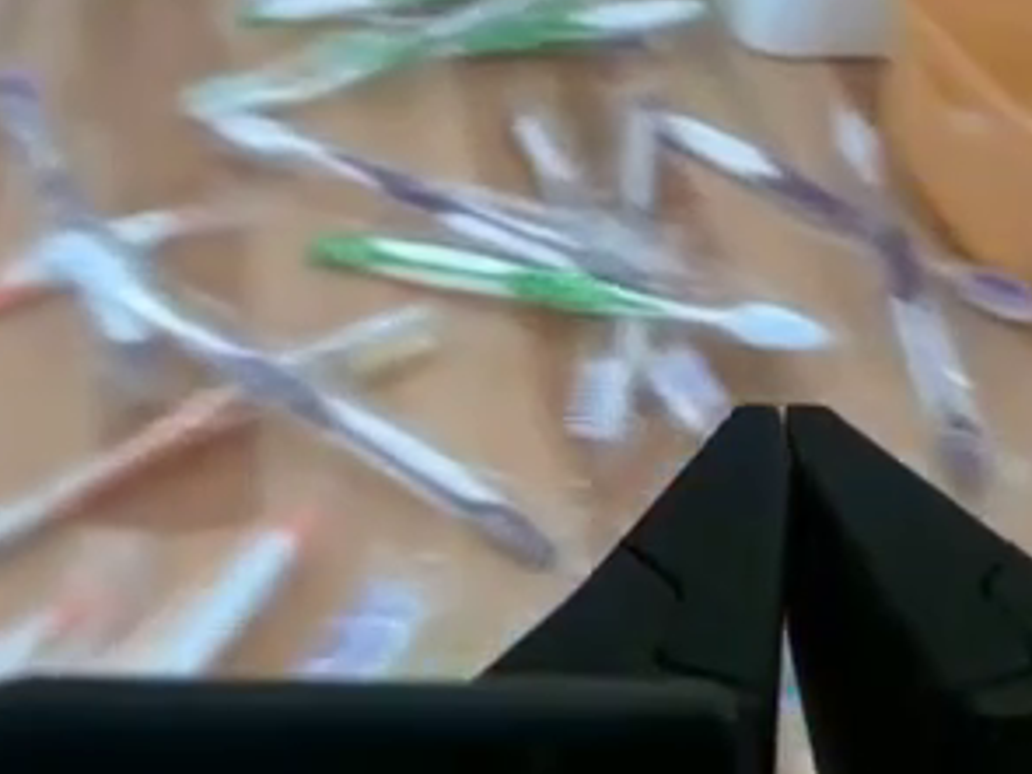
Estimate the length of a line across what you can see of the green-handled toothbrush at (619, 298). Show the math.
Real size ~ 18.7 cm
Endpoints: (311, 242), (831, 337)
Size in the image = sqrt((831 - 311)**2 + (337 - 242)**2) = 529 px
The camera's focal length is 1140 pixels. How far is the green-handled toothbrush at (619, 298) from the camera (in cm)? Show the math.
Depth = focal length * real size / size in the image = 1140 * 18.7 / 529 = 40.3 cm
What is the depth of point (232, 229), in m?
0.41
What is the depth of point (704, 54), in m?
0.54
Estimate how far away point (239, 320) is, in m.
0.38
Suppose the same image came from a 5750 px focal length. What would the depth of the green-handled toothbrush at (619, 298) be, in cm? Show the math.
Depth = focal length * real size / size in the image = 5750 * 18.7 / 529 = 203.3 cm
